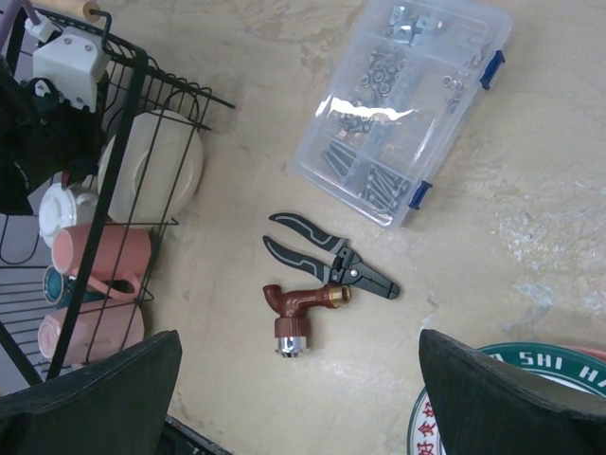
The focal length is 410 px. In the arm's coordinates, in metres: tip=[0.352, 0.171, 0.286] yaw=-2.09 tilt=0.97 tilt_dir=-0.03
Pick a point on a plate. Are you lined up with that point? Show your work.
Plate: at (567, 367)
Where the gripper would land if lowered vertically: (466, 291)
Gap right in the image ≈ 0.077 m
Gap up in the image ≈ -0.050 m
Image right, in the arm's axes = (cos(yaw), sin(yaw)) = (cos(-2.09), sin(-2.09)) = (-0.496, -0.868)
Image up, in the arm's axes = (-sin(yaw), cos(yaw)) = (0.868, -0.496)
Move = gap right × image right + gap up × image up = 0.077 × (-0.496, -0.868) + (-0.050) × (0.868, -0.496) = (-0.082, -0.042) m
New position = tip + move = (0.352, 0.171) + (-0.082, -0.042) = (0.270, 0.129) m
Distance to move = √((-0.082)² + (-0.042)²) = 0.092 m
Lined up (within 0.02 m)? 0.092 ≥ 0.02, so no
